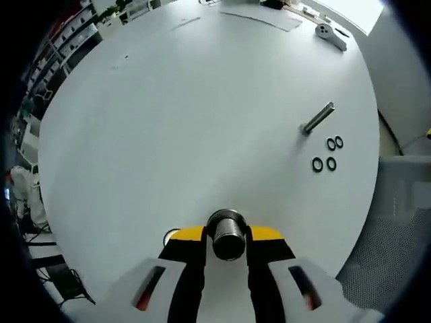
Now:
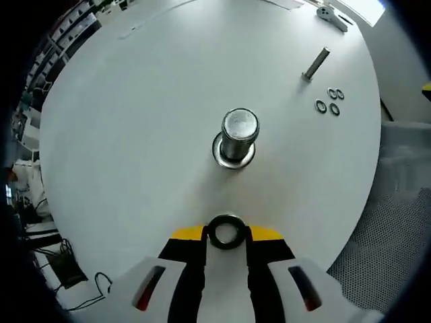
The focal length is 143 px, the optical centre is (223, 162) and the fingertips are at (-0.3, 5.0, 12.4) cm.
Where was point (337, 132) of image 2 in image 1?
[333, 186]
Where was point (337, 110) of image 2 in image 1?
[334, 163]
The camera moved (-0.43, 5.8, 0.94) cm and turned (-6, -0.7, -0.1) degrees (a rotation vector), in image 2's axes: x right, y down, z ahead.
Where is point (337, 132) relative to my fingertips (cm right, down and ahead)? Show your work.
In image 1: (333, 186)
Lens distortion: too large to triangulate
Depth by eye: about 13.5 cm
Right of the camera: about 14.3 cm
Down from the camera: about -3.8 cm
Offset = (right, down, depth) - fingertips = (14.3, -3.8, 13.5) - (-0.3, 5.0, 12.4) = (14.6, -8.8, 1.1) cm
Would the fingertips close on that exact spot? no
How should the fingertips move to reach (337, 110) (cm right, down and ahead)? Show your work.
In image 1: (334, 163)
Lens distortion: too large to triangulate
Depth by eye: about 14.0 cm
Right of the camera: about 15.8 cm
Down from the camera: about -7.3 cm
Offset = (right, down, depth) - fingertips = (15.8, -7.3, 14.0) - (-0.3, 5.0, 12.4) = (16.1, -12.3, 1.6) cm
Would the fingertips close on that exact spot? no
